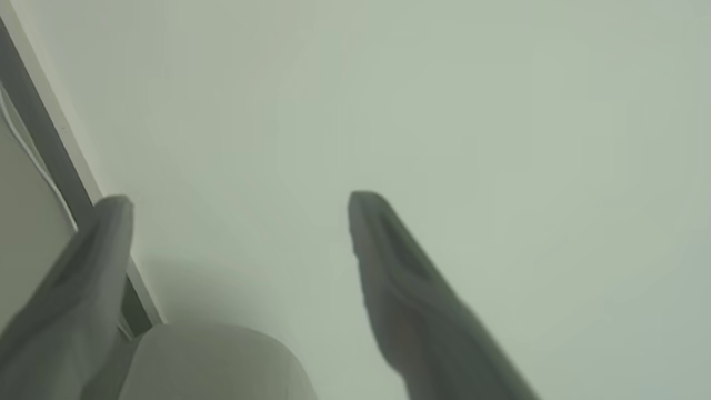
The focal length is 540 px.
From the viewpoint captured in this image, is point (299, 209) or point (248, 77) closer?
point (248, 77)

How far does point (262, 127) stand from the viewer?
0.724 m

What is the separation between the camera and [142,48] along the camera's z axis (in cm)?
65.6

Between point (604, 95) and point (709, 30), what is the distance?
0.398ft

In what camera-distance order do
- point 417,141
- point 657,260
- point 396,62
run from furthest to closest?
point 657,260, point 417,141, point 396,62

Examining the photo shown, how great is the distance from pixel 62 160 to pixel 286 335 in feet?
1.581

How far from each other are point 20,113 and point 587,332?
0.921m

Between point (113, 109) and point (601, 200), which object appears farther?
point (601, 200)

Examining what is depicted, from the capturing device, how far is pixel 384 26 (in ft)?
2.118

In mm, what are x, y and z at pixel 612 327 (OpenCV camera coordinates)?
(390, 194, 922)

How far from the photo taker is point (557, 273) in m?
0.866

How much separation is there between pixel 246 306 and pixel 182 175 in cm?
27.8

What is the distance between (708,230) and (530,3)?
1.379 ft

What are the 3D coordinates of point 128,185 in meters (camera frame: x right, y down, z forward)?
(-0.343, -0.022, 0.781)

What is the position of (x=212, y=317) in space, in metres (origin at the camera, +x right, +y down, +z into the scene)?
(-0.251, 0.209, 0.946)

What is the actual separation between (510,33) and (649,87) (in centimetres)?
18.0

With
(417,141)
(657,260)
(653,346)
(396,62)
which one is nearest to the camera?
(396,62)

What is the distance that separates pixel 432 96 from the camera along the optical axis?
2.296ft

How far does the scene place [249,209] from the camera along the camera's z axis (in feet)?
2.646

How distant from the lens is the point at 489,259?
852mm

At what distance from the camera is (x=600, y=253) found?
0.842 meters

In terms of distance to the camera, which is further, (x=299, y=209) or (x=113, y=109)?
(x=299, y=209)

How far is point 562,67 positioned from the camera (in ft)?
2.230
